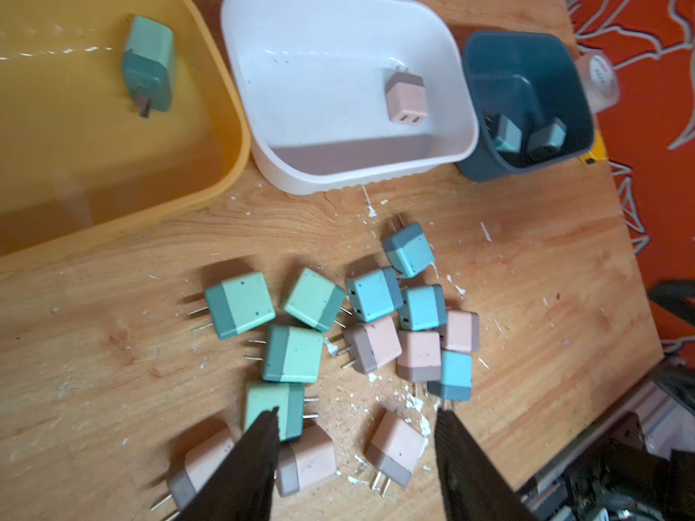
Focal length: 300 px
### How is the mint green plug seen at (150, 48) positioned relative to the gripper's fingertips? Answer with x, y, z in cm, where the camera axes are x right, y down, z forward.
(-14.8, -19.2, 12.1)

